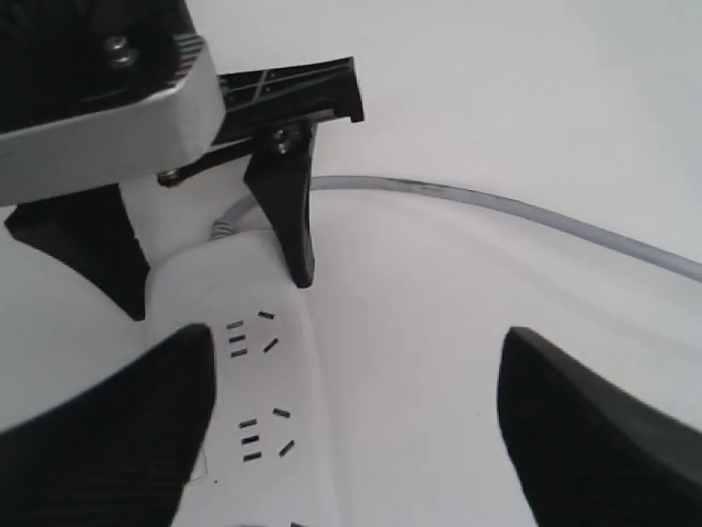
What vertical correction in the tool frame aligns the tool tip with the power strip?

Down 0.089 m

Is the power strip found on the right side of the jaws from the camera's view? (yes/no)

No

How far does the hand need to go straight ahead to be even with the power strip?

About 0.071 m

